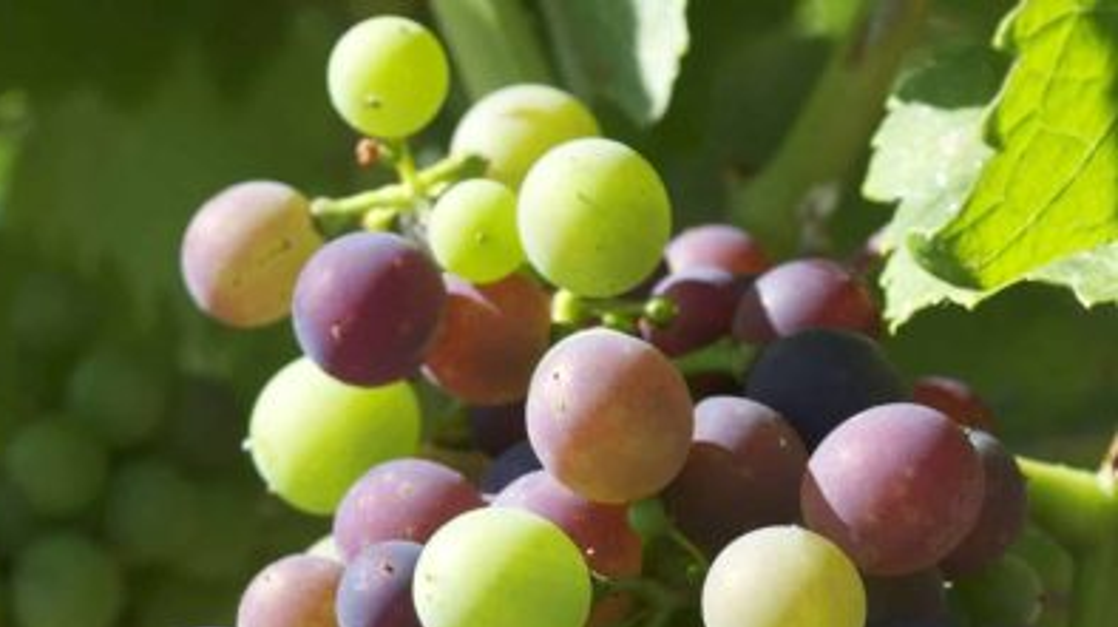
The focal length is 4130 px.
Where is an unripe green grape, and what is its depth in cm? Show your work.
Position in the image: (387, 78)
Opposite edges: (327, 95), (446, 60)
Span in the image = sqrt((446 - 327)^2 + (95 - 60)^2) = 124 px
Actual span: about 1.0 cm
Depth = focal length * actual span / span in the image = 4130 * 1.0 / 124 = 33.3 cm
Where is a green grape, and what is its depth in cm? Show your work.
Position in the image: (327, 432)
Opposite edges: (251, 449), (418, 412)
Span in the image = sqrt((418 - 251)^2 + (449 - 412)^2) = 171 px
Actual span: about 1.4 cm
Depth = focal length * actual span / span in the image = 4130 * 1.4 / 171 = 33.8 cm
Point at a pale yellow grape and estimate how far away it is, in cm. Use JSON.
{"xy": [784, 605], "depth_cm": 30.5}
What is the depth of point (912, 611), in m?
0.321
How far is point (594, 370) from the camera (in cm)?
31.7
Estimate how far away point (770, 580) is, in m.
0.306
